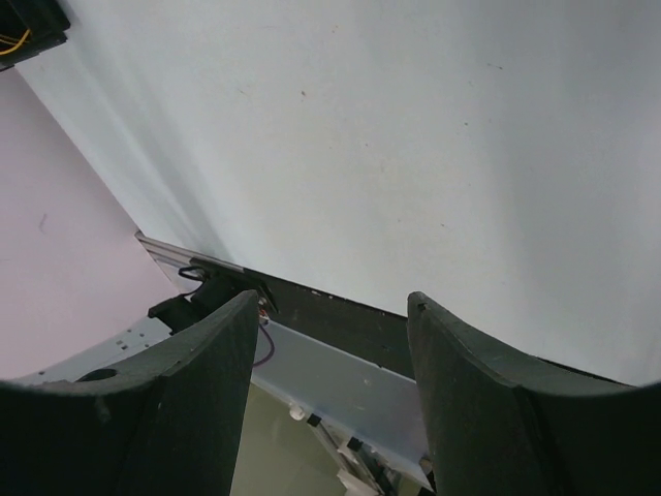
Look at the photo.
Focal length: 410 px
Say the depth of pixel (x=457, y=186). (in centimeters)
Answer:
Around 27.8 centimeters
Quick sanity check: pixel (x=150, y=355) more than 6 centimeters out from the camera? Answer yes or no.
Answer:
Yes
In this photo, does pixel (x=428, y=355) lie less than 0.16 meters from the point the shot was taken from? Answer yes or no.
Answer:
Yes
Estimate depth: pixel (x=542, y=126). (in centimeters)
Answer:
Around 21.7 centimeters
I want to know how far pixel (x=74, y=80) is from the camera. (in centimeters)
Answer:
Around 51.8 centimeters
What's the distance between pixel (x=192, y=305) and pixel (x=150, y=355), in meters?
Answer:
Around 0.559 meters
